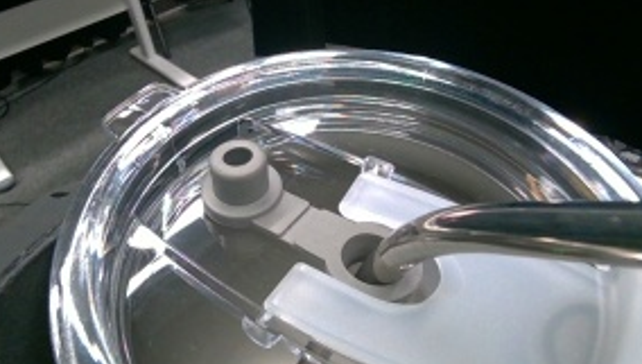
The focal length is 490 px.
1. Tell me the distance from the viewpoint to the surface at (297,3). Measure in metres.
About 1.517 m
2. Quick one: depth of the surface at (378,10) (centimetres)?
About 110.3 cm
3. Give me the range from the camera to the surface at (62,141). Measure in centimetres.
About 171.2 cm
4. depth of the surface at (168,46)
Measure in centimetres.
About 214.8 cm
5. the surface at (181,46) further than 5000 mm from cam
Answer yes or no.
No
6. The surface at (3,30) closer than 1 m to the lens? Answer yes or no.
No
